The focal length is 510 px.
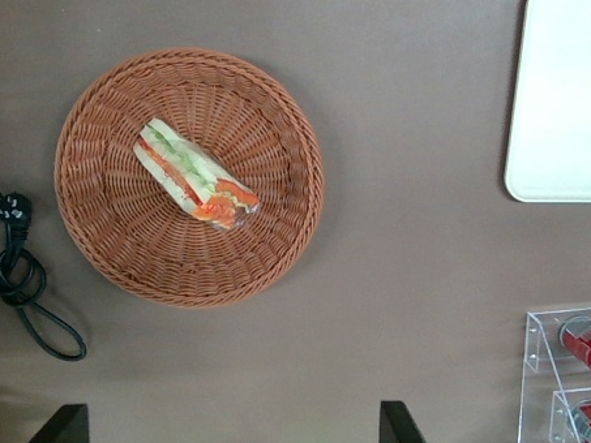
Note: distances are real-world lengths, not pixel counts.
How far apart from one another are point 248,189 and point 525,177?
0.34m

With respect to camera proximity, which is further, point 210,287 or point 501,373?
point 501,373

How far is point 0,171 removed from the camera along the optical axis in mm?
596

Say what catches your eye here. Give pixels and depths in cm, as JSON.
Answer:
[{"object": "sandwich", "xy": [196, 171], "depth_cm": 54.5}, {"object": "basket", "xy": [106, 223], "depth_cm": 59.1}]

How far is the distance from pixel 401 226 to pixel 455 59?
0.693ft

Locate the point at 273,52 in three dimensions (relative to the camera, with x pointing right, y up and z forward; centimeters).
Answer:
(-2.6, 19.6, 58.2)

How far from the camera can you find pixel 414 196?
2.058 ft

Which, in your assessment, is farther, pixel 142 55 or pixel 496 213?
pixel 496 213

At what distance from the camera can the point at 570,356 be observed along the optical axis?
2.251 ft

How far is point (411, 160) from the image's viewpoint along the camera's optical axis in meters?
0.62

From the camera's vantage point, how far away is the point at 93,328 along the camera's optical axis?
0.65 meters

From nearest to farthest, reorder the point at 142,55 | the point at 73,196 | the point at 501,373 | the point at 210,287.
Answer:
1. the point at 142,55
2. the point at 73,196
3. the point at 210,287
4. the point at 501,373

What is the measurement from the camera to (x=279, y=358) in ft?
2.21

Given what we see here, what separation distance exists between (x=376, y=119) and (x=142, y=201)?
29.5 cm

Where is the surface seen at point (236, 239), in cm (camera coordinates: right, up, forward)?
(-7.1, -2.1, 61.6)

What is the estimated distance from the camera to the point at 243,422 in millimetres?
693

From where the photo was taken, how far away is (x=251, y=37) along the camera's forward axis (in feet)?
1.89

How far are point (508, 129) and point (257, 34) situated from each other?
323 mm
